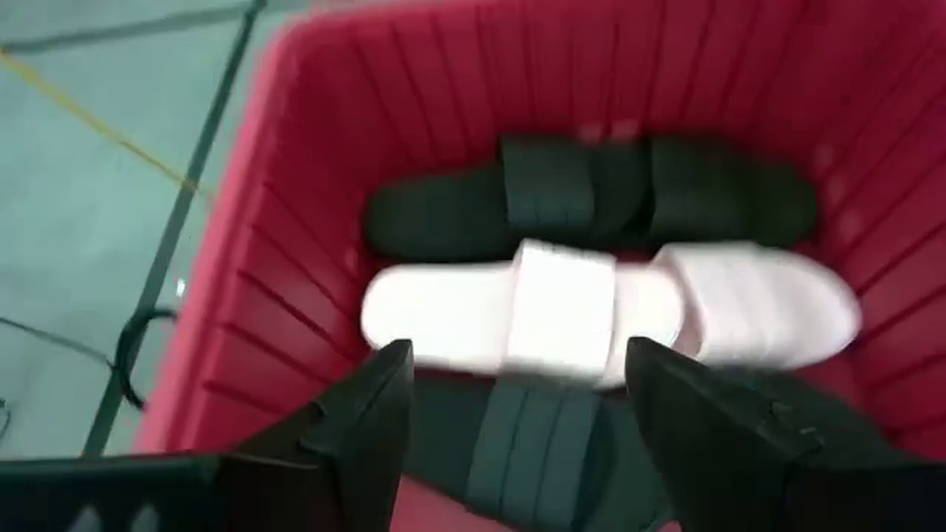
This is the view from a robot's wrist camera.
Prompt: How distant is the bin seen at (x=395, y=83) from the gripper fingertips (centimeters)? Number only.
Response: 34.0

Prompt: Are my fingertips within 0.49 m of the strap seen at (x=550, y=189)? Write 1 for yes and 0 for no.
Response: 1

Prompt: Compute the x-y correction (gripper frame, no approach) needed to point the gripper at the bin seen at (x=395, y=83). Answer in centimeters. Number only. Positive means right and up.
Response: [-7.8, 6.6]

